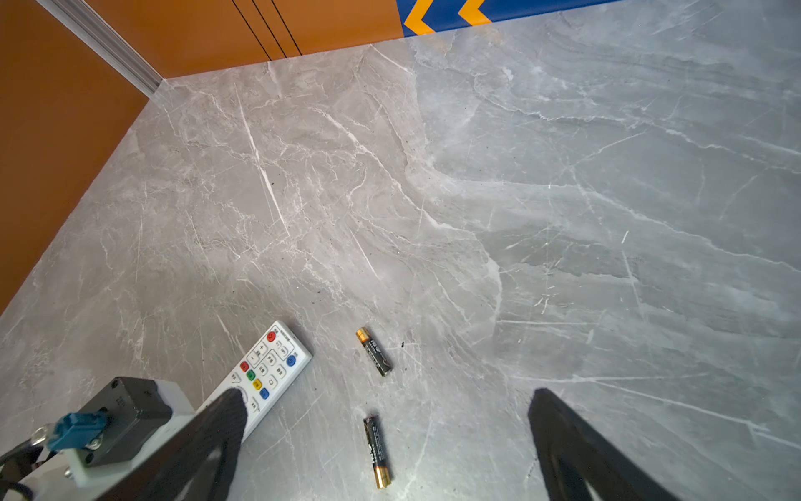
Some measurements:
Input: Suppose the gripper grabbed at its current spot and missed the remote; from the camera's view, was the miss to the left or right of the remote? Answer in JSON.
Output: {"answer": "right"}
Input: If the arm reached for the image centre instead of the remote, which way would it need to shift to reach the remote, right or left? Answer in JSON.
Output: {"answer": "left"}
